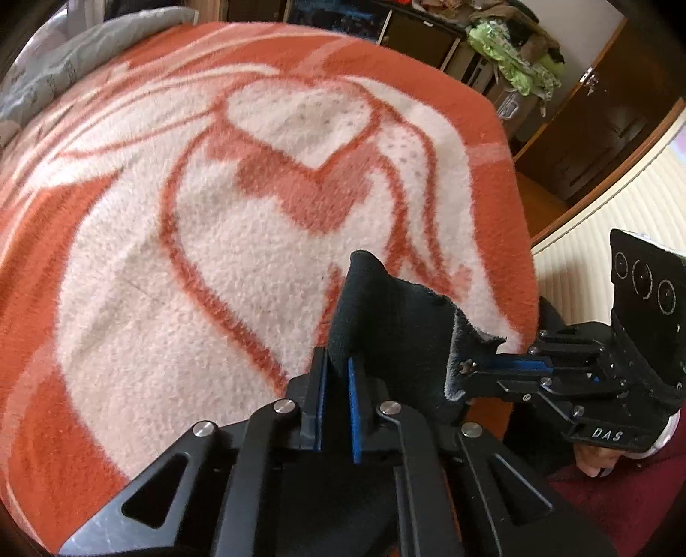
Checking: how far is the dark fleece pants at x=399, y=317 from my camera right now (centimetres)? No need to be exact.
It's 14 centimetres away.
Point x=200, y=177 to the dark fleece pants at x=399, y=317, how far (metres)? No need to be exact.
About 0.20 metres, straight-line.
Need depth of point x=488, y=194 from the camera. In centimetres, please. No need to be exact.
I'd say 26 centimetres.
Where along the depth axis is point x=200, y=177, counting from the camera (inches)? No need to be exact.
About 8 inches.
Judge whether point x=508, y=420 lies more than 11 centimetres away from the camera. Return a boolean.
True
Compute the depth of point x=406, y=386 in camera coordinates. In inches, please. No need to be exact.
Looks like 5 inches.
